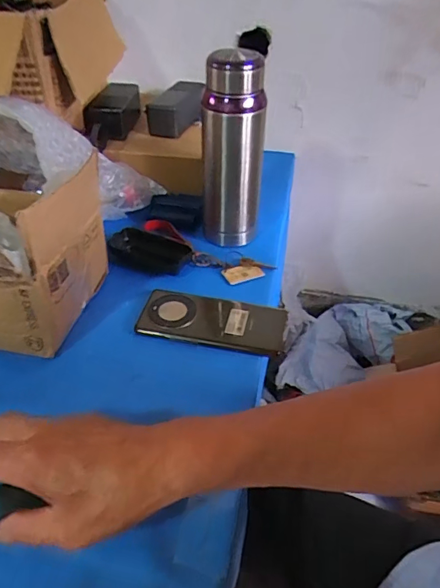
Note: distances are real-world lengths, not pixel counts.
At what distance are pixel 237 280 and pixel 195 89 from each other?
362 mm

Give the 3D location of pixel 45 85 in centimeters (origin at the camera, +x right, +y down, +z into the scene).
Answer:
(-22.9, -27.3, 61.3)

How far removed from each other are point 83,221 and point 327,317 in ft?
2.27

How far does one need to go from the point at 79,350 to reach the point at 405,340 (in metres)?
0.69

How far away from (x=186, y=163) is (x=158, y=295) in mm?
238

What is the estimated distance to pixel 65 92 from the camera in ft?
2.07

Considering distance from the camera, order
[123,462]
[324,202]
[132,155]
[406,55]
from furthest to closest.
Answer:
[324,202]
[406,55]
[132,155]
[123,462]

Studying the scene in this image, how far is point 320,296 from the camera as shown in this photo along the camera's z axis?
108.7cm

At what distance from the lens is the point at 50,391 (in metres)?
0.46

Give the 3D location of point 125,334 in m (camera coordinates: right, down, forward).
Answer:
(-0.104, 0.045, 0.517)

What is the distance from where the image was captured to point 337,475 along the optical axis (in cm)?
31.4

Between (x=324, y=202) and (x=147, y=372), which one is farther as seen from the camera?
(x=324, y=202)

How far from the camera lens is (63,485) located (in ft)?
0.94

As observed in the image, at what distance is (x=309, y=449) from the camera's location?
0.30 metres

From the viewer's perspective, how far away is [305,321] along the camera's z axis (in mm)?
1054

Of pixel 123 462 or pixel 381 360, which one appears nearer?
pixel 123 462

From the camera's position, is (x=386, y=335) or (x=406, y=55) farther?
(x=386, y=335)

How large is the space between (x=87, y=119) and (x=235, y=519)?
61.0 cm

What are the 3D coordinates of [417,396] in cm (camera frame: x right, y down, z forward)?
(13.4, 6.9, 31.6)

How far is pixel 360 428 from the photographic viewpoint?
1.014 feet

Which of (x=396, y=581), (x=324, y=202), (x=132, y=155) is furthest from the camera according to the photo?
(x=324, y=202)

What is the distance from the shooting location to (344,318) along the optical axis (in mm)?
1047

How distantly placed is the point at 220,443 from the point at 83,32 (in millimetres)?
774
